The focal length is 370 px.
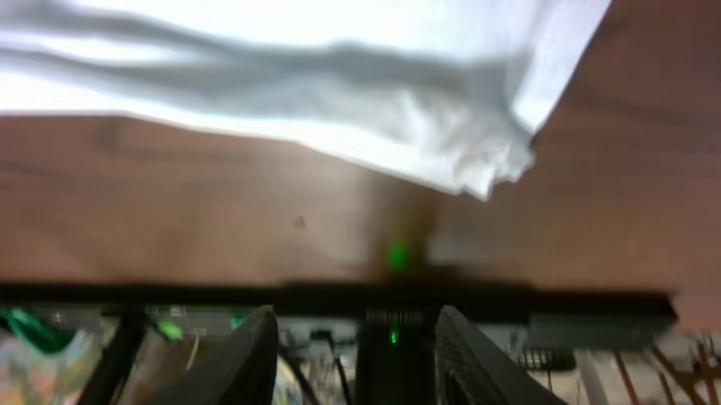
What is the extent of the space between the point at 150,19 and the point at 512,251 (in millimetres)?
242

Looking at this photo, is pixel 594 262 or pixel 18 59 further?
pixel 594 262

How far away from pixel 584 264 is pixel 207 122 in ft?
0.85

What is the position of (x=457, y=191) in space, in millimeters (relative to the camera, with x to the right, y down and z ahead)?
(59, -5, 213)

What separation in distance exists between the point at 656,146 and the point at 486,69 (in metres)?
0.10

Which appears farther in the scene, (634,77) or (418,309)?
(418,309)

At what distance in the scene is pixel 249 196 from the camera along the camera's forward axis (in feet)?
0.76

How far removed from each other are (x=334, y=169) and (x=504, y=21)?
0.11 metres

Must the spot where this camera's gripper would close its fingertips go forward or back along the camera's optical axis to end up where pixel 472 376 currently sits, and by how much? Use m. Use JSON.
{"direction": "back", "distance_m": 0.026}

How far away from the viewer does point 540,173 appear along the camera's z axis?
198 millimetres

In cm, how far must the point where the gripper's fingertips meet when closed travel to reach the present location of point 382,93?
11.5

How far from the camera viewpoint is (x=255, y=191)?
0.23 meters

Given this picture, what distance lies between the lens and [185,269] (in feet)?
0.99

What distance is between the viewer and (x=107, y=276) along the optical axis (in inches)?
12.72

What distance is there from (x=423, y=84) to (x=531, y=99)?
50mm

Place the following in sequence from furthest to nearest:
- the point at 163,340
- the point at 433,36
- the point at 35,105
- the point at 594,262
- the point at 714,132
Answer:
the point at 163,340, the point at 594,262, the point at 35,105, the point at 714,132, the point at 433,36

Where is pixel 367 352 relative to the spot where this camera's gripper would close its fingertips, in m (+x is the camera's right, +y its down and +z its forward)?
(0.009, 0.096, 0.218)

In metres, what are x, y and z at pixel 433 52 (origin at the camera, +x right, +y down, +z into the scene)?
(0.033, -0.063, 0.156)

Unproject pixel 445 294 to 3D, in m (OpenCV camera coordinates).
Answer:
(0.071, 0.075, 0.293)

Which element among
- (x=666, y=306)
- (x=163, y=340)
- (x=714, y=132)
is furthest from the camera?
(x=163, y=340)

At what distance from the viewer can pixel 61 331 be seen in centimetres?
37.6

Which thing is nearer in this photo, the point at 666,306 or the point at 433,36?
the point at 433,36

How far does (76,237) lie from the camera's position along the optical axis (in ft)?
0.93

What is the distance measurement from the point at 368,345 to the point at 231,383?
25.5cm

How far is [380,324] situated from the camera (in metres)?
0.28

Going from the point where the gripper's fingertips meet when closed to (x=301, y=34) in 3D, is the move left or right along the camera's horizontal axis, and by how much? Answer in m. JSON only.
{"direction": "left", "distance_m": 0.023}

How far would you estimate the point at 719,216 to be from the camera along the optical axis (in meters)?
0.21
